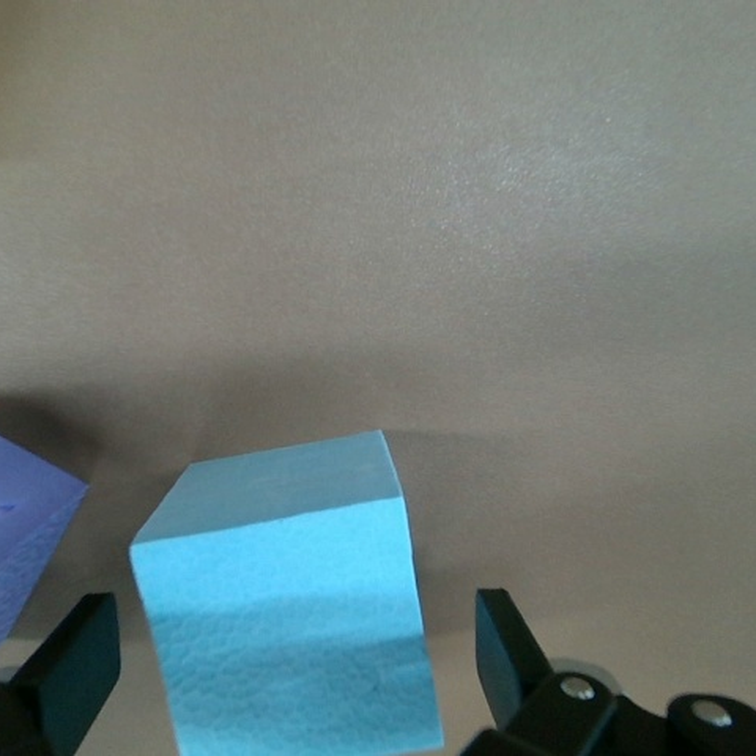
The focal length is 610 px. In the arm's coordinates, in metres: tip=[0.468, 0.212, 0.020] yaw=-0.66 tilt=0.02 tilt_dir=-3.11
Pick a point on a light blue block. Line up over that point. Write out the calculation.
Light blue block: pixel (287, 616)
Where the gripper would land: (297, 602)
Error right in the image ~ 0.000 m
Error up in the image ~ 0.014 m, ignoring height (the point only appears below the landing spot because of the viewpoint)
Image right, in the arm's axes = (cos(yaw), sin(yaw)) = (cos(-0.66), sin(-0.66)) = (0.790, -0.613)
Image up, in the arm's axes = (-sin(yaw), cos(yaw)) = (0.613, 0.790)
Move = error right * image right + error up * image up = 0.000 * (0.790, -0.613) + 0.014 * (0.613, 0.790) = (0.009, 0.011) m
New position = tip + move = (0.468, 0.212) + (0.009, 0.011) = (0.477, 0.223) m
Distance to move = sqrt(0.009**2 + 0.011**2) = 0.014 m
Already lined up (within 0.02 m)? 0.014 < 0.02, so yes
